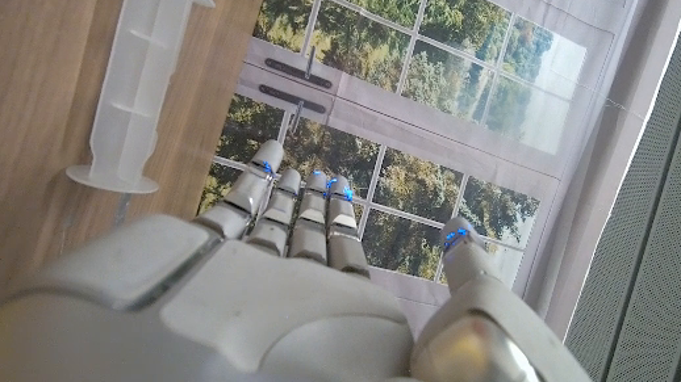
Work out how far the spot at pixel 367,124 is from the camera's viewpoint. I need it in m. Digits only.
0.584
Let me know the depth of the spot at pixel 338,172. I need it in m. Digits only.
0.583
Find the difference in distance from the camera, the spot at pixel 635,296 versus the spot at pixel 472,9. I need it in m. Digits only.
0.490
The spot at pixel 23,212 — depth? I need it in m. Digits only.
0.183
